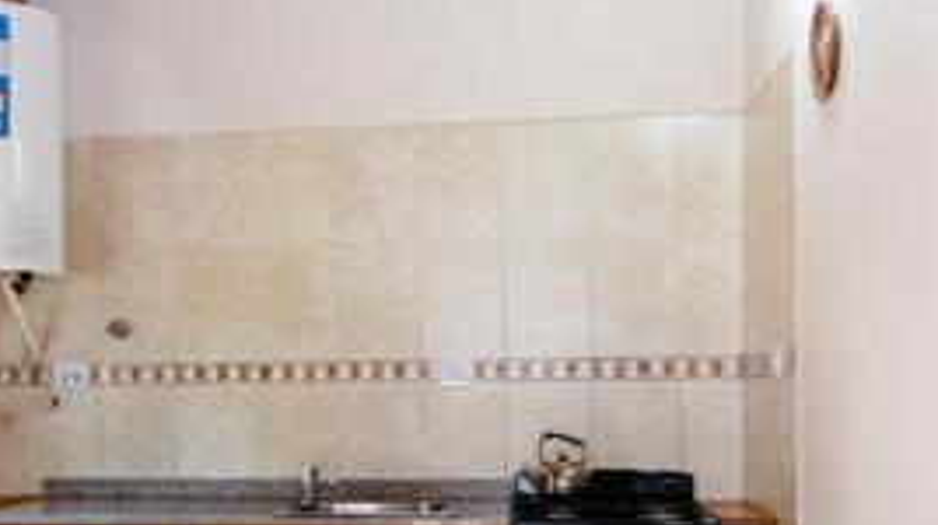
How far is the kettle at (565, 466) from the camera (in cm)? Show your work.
Opposite edges: (561, 431), (561, 494)
Actual span ≈ 18.6 cm
Apparent span = 494 − 431 = 63 px
Focal length ≈ 1240 px
Depth = focal length × actual span / apparent span = 1240 × 18.6 / 63 = 366.1 cm
